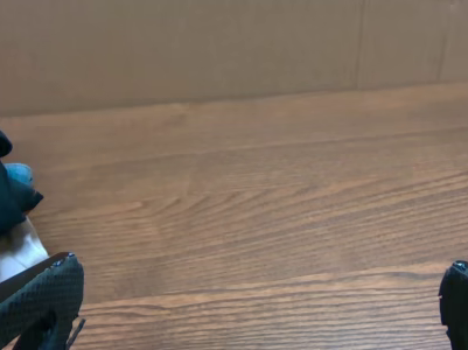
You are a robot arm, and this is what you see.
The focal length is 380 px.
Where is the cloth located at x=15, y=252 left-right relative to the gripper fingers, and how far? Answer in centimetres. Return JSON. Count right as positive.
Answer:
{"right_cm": -19.2}
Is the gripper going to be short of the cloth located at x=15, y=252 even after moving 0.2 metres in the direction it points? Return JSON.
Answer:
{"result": false}
